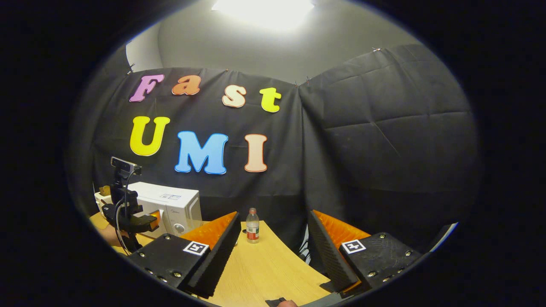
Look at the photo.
Which is farther away in this picture, point <319, 82> or point <171, 165>?
point <319, 82>

Distance of point <277, 155> from the lens, in m?
1.061

I need to know if point <340, 186> is closer than 2 meters to the camera. Reply YES or NO.
YES

In the actual world, point <277, 155> is how far from point <340, 186>, in m?
0.536

